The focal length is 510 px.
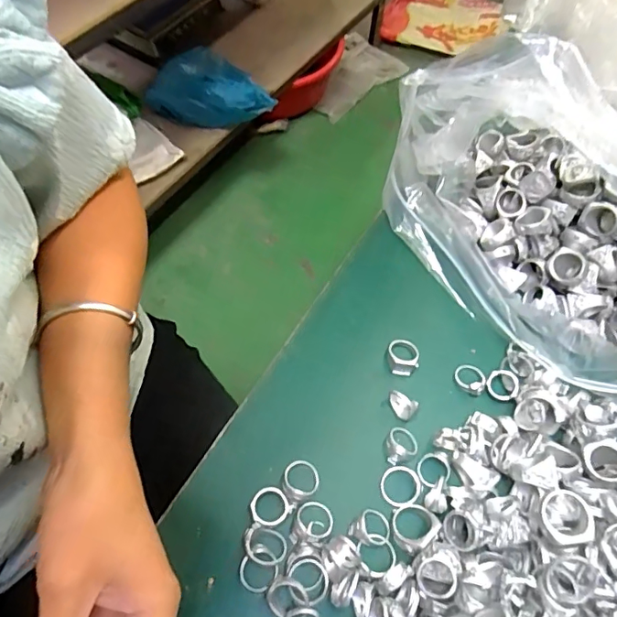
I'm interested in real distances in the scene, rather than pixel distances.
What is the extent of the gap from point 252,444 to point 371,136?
4.181ft

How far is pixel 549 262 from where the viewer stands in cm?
38.1

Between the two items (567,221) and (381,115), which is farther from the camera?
(381,115)

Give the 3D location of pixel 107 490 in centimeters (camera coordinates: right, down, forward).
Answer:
(-9.2, 8.3, 23.4)

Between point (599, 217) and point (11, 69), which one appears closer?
point (11, 69)

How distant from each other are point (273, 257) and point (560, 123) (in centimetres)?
102.0

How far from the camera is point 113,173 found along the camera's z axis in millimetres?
324

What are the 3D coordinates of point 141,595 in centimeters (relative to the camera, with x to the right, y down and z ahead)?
(-7.2, 12.4, 22.1)

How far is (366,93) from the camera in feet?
5.008

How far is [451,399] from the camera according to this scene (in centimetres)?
35.7

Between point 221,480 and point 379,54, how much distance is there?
1.596m

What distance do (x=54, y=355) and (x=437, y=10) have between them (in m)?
1.760

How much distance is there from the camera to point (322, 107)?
4.926ft

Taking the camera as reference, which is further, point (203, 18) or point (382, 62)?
point (382, 62)

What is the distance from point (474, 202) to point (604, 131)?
147 mm

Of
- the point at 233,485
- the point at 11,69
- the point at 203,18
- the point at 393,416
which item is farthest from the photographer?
the point at 203,18

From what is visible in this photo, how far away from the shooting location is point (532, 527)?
11.55 inches

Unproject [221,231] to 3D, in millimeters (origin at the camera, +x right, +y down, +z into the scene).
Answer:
(-221, -198, 1303)

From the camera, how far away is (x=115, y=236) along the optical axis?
1.090 feet

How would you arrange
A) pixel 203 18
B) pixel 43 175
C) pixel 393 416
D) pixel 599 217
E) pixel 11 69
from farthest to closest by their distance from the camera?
pixel 203 18 > pixel 599 217 > pixel 393 416 > pixel 43 175 > pixel 11 69

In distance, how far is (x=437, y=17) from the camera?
162.1cm

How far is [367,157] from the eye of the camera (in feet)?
4.606

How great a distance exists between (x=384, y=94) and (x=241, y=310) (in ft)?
2.663
